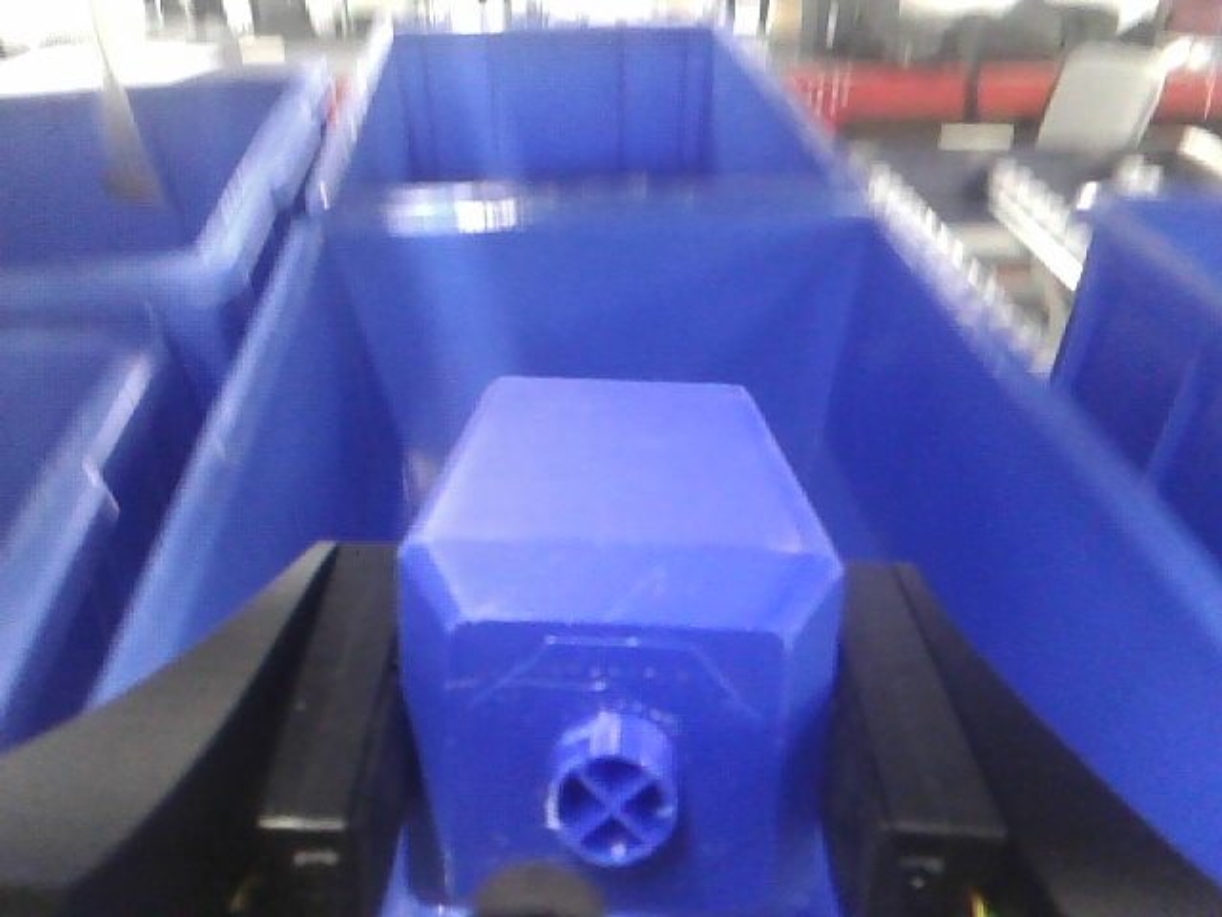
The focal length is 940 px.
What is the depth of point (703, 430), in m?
0.111
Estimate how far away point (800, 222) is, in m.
0.554
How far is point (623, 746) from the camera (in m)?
0.084
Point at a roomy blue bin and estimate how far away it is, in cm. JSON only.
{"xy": [531, 104], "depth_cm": 96.2}
